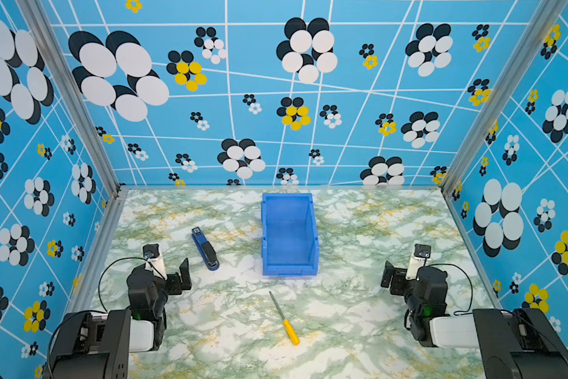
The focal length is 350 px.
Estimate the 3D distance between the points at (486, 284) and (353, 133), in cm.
60.3
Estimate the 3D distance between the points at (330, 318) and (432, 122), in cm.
66.5
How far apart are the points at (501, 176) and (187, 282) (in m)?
0.92
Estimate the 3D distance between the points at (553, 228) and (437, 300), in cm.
36.8
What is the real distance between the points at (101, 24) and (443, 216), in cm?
113.4
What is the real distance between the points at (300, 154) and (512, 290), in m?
0.72
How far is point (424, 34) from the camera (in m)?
0.87
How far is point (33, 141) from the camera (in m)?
0.84
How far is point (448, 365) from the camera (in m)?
0.85
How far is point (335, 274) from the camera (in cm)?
100.8
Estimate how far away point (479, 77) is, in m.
0.95
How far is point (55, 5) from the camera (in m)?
0.82
